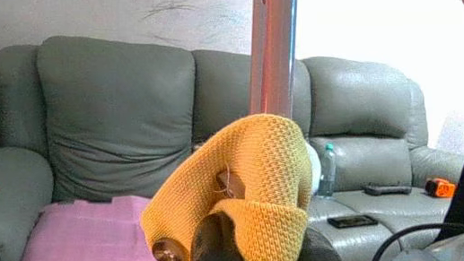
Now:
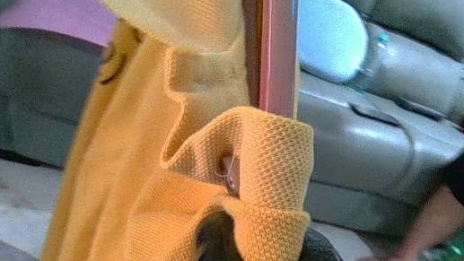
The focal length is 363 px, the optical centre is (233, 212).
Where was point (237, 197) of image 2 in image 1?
moved
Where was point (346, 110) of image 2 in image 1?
[326, 226]
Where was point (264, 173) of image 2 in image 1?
moved
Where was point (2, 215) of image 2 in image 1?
out of view
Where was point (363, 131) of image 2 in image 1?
[348, 241]
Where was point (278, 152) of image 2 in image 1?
moved
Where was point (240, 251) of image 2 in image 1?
moved
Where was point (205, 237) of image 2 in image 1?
on the gripper
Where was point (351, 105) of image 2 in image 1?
[328, 219]
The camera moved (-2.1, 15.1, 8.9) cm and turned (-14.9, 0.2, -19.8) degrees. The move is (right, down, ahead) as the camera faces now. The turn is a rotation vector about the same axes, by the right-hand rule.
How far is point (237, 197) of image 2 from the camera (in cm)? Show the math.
Same point in image 1: it moved, so can't triangulate
Depth ≈ 7.9 cm
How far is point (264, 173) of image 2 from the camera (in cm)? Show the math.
Same point in image 1: it moved, so can't triangulate
Depth ≈ 7.0 cm
